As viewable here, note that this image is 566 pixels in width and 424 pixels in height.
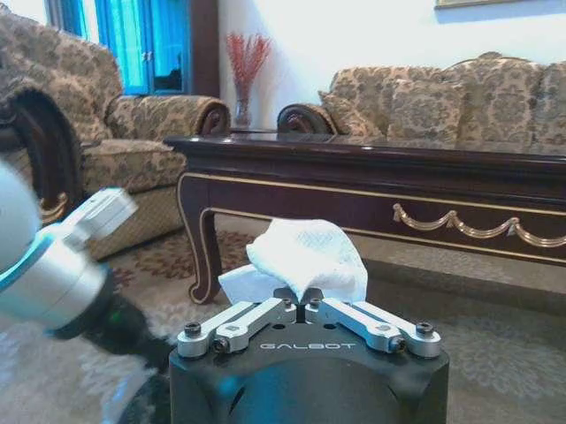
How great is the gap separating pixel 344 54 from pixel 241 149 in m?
2.227

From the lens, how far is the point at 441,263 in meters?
1.445

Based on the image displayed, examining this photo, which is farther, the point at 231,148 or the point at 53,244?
the point at 231,148

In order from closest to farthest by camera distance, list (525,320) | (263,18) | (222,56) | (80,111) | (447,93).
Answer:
(525,320) < (80,111) < (447,93) < (263,18) < (222,56)

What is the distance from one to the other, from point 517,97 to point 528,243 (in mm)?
1842

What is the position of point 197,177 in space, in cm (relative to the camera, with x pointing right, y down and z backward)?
(-22.7, -10.4, -97.2)

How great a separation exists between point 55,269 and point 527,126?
8.203 feet

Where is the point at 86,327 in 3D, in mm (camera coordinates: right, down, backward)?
(-155, 91, -277)

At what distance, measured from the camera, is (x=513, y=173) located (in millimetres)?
643

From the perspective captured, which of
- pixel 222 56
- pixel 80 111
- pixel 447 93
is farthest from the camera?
pixel 222 56

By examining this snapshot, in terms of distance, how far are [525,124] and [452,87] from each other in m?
0.476

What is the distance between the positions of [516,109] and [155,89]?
2810 mm

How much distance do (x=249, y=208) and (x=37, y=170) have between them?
67.2cm

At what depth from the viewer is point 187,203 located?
39.84 inches

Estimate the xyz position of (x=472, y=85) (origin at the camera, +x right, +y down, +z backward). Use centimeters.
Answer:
(121.0, -80.6, -214.3)

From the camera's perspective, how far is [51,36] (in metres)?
1.627

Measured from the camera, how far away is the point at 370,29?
8.499 feet

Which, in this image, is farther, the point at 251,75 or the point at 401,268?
the point at 251,75

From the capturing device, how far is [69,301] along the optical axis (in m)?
0.261

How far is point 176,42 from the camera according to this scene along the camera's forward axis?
293.9 centimetres

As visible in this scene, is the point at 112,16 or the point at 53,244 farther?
the point at 112,16

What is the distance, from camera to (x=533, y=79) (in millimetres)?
2039

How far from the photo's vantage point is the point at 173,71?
9.877ft
